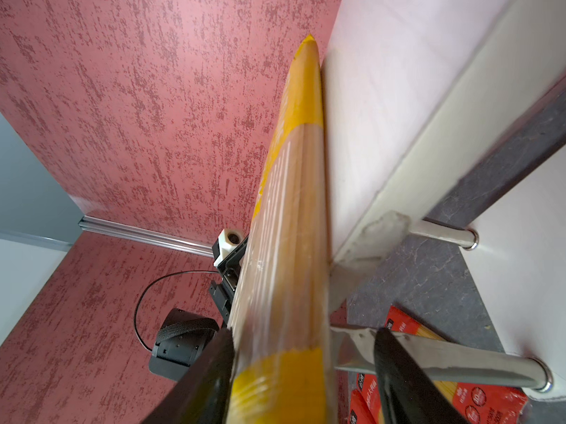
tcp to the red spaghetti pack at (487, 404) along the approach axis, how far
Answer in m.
Roughly 0.109 meters.
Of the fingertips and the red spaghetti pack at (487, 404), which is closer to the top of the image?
The fingertips are closer to the top edge than the red spaghetti pack at (487, 404).
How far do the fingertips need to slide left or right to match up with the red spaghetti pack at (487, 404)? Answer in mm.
My estimate is 252 millimeters right.
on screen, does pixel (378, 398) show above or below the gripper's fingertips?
Pixel (378, 398) appears below the gripper's fingertips in the image.
